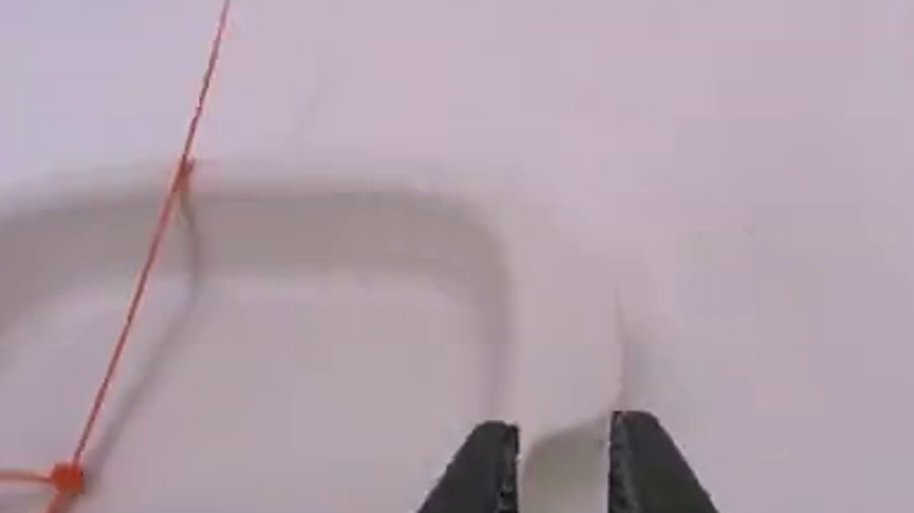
### Along the line the hand is pointing, how far ahead of the fingertips does the dish at column 274, row 381 lie (millimetres)?
156

### How far is the dish at column 274, row 381 displaced sideways from the gripper fingers (millimetres)?
left: 92

